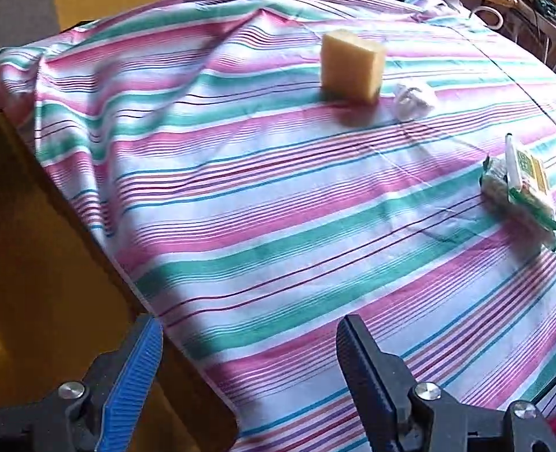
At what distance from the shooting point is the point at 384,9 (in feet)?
1.703

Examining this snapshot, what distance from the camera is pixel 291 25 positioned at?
406 mm

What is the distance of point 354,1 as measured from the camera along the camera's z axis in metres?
0.488

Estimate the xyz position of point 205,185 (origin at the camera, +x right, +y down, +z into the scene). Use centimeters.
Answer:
(-5.1, -2.8, 24.3)

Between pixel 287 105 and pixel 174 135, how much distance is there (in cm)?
10.9

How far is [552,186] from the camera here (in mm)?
322

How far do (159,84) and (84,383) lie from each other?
29.4 centimetres

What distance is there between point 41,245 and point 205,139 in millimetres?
147

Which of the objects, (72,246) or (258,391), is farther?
(72,246)

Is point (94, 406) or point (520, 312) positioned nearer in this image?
point (94, 406)

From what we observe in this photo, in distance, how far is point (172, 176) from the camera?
241 millimetres

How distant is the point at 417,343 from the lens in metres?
0.201

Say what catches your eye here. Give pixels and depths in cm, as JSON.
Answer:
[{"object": "gold tray", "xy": [36, 238], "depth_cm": 20.3}, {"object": "striped tablecloth", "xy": [256, 198], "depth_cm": 24.6}, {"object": "yellow sponge block", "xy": [352, 68], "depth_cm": 29.7}, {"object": "white crumpled wrapper", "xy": [414, 100], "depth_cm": 29.9}]

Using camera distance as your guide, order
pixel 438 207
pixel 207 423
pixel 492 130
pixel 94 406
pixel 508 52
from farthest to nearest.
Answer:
pixel 508 52 → pixel 492 130 → pixel 438 207 → pixel 207 423 → pixel 94 406

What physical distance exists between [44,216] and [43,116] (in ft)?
0.321

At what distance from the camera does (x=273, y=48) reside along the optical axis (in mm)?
369

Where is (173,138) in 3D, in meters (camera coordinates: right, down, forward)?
(-0.081, -0.068, 0.263)

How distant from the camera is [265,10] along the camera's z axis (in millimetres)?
381
